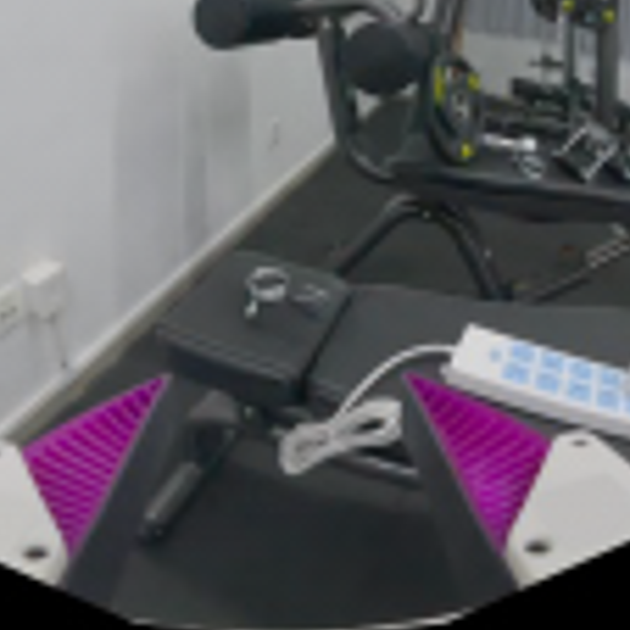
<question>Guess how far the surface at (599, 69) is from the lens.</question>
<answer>1.87 metres</answer>
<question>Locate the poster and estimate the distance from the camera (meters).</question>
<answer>I can't answer that: there isn't a poster in the photo.</answer>
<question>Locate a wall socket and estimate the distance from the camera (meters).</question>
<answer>(13, 309), 0.89 metres</answer>
